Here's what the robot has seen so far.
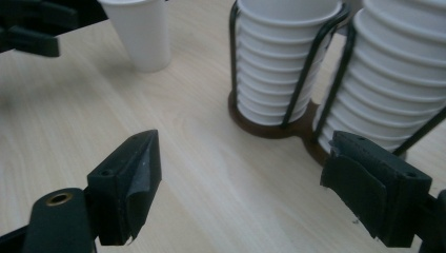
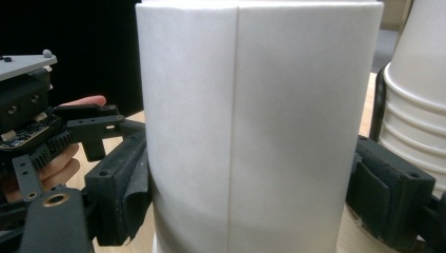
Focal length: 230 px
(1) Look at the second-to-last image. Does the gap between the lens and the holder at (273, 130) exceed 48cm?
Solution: No.
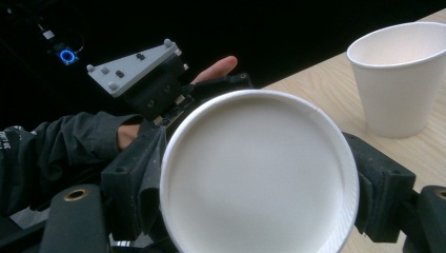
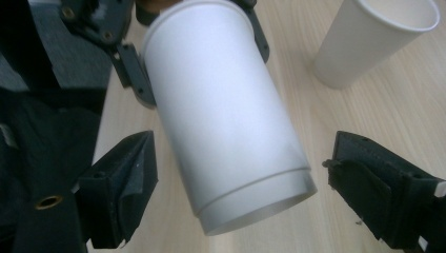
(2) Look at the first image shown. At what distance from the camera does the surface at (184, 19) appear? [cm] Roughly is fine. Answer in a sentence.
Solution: Its depth is about 49cm.
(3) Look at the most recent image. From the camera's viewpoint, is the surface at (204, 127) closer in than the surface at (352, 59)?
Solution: Yes.
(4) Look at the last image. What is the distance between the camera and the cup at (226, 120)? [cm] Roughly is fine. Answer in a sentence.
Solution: Its depth is about 11cm.
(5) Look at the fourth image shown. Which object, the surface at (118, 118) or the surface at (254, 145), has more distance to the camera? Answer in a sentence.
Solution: The more distant is the surface at (118, 118).
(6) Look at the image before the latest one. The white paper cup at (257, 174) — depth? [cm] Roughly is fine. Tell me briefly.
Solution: Close to 8cm.
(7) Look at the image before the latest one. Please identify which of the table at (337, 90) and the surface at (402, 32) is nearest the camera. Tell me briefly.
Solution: the surface at (402, 32)
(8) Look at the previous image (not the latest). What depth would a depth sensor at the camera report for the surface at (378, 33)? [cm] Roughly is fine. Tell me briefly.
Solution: Around 27cm.
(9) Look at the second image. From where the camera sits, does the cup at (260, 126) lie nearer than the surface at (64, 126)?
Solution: Yes.
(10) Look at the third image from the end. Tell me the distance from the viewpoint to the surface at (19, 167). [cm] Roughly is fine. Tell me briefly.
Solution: Maybe 16cm.
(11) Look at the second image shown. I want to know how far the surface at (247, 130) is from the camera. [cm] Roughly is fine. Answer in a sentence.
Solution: It's 5cm away.
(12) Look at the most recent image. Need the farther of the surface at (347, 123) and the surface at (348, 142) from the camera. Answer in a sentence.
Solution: The surface at (347, 123) is more distant.
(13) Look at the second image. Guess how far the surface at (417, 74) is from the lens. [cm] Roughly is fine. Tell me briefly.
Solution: 13cm, roughly.
